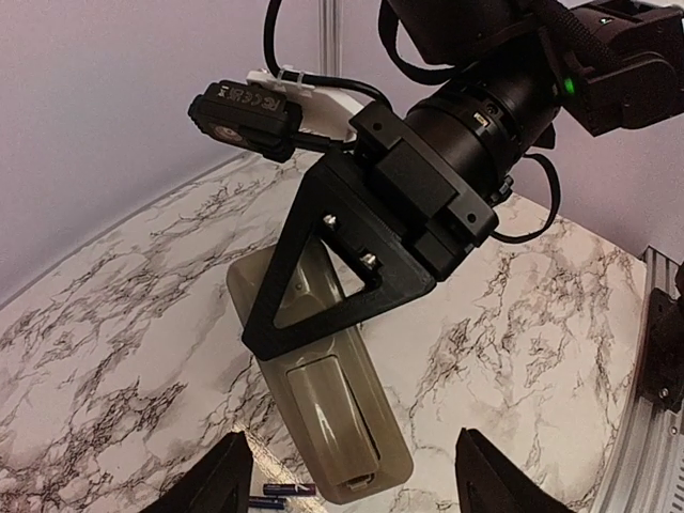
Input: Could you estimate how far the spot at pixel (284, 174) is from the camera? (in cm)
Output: 58.8 cm
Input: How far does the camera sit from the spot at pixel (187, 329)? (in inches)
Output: 14.5 in
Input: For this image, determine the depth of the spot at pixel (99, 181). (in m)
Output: 0.472 m
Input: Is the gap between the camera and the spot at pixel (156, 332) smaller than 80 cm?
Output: yes
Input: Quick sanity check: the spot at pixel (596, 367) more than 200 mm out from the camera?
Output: yes
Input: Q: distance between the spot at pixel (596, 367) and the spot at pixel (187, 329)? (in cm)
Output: 46.3 cm
